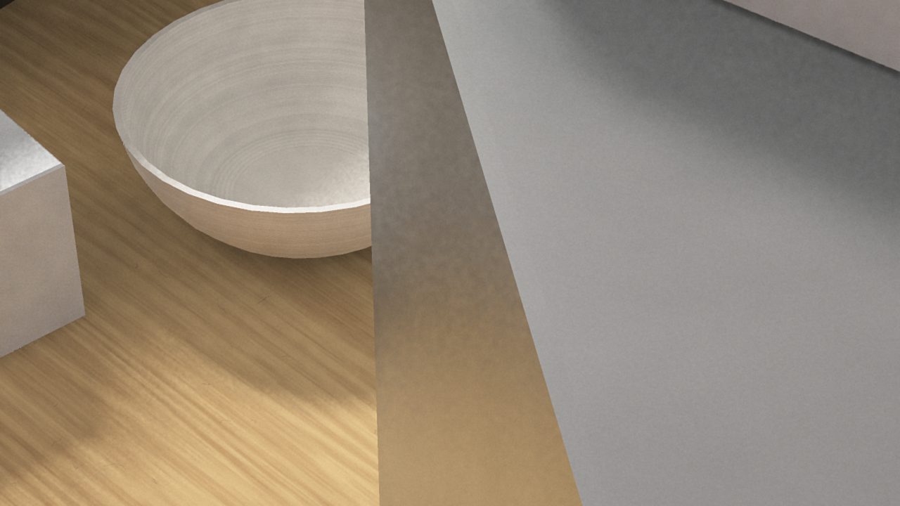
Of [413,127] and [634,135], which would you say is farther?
[413,127]

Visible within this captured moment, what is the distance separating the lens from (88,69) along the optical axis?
1.007 meters

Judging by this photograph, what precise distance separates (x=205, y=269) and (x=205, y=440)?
0.095 m

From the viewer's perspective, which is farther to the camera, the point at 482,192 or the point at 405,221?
the point at 405,221

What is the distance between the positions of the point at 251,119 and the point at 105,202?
0.232 feet

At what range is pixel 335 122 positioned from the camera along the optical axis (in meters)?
0.965

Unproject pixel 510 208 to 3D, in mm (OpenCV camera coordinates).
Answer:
(11, -8, 420)

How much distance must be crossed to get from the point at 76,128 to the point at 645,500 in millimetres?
645

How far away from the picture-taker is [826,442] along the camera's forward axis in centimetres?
37.4

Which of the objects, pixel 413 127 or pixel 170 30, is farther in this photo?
pixel 170 30

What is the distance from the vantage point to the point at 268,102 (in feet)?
3.165

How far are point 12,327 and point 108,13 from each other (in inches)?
8.84

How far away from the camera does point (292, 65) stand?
967 millimetres

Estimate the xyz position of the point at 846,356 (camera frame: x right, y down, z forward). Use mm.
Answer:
(67, 17, 390)

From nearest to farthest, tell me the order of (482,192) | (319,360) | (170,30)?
(482,192) → (319,360) → (170,30)

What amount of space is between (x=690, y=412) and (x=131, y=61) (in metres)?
0.575

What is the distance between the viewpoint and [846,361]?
389mm

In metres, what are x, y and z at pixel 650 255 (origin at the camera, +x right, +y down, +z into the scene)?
(0.035, 0.000, 0.410)

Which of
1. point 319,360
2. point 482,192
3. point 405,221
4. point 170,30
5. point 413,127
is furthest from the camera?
point 170,30

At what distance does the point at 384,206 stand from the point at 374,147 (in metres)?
0.018

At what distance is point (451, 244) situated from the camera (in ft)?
1.591

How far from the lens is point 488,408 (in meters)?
0.457

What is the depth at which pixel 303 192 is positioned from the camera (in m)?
0.936
